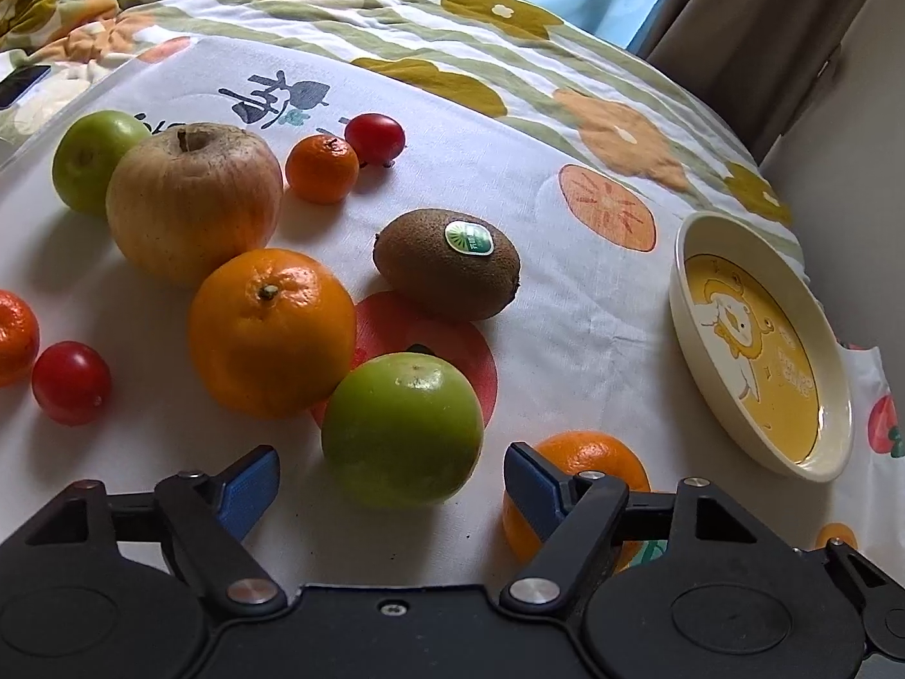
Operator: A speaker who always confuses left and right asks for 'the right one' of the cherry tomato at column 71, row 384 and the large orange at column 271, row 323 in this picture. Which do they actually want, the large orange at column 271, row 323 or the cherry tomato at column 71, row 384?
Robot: the cherry tomato
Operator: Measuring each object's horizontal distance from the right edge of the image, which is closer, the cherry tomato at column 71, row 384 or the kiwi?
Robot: the kiwi
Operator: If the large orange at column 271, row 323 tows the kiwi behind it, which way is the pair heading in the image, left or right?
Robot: left
